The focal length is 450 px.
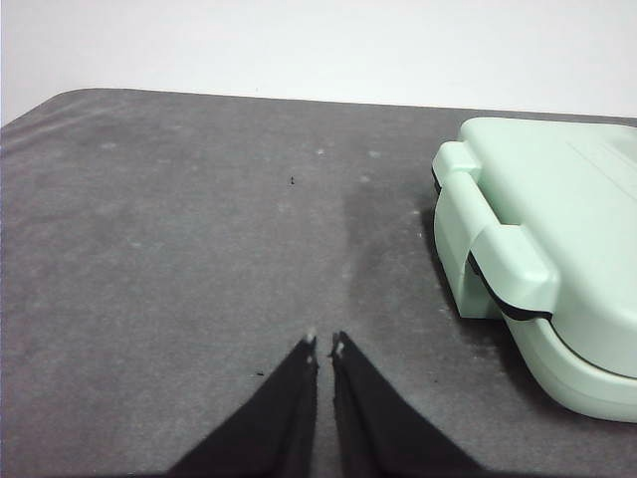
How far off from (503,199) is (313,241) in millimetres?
154

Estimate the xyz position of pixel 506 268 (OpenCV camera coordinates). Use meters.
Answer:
(0.091, 0.015, 0.230)

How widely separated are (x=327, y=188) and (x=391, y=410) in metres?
0.380

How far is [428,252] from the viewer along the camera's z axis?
1.209ft

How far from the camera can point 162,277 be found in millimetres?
325

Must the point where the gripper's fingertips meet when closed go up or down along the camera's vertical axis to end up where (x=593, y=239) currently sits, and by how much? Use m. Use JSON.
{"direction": "up", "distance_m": 0.030}

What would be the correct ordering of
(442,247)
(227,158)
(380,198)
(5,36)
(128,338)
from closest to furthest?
(128,338) < (442,247) < (380,198) < (227,158) < (5,36)

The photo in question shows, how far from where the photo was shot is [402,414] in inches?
3.15

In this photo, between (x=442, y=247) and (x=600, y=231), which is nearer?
(x=600, y=231)

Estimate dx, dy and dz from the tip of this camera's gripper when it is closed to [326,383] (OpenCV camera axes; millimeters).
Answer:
(-1, 53, 134)

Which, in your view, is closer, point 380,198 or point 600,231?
point 600,231

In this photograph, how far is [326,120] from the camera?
619mm

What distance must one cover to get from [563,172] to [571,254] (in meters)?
0.096

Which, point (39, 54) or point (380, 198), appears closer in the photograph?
point (380, 198)

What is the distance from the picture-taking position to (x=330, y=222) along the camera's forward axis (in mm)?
399

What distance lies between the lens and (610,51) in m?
0.666

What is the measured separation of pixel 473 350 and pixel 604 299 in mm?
100

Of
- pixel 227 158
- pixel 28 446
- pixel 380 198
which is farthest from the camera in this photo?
pixel 227 158

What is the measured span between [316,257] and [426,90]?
445mm

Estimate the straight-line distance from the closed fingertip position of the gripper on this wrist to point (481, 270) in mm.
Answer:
154

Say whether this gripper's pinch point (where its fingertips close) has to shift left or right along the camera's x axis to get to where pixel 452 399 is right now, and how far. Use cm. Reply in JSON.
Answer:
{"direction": "right", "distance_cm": 6.9}

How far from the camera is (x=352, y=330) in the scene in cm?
29.2

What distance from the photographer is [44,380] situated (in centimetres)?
24.8

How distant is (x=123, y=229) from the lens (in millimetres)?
372

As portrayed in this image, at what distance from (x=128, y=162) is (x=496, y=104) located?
1.772 ft

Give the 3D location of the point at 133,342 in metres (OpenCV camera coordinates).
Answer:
(-0.116, 0.062, 0.273)

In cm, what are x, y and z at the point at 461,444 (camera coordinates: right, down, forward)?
(6.8, 10.4, 23.0)
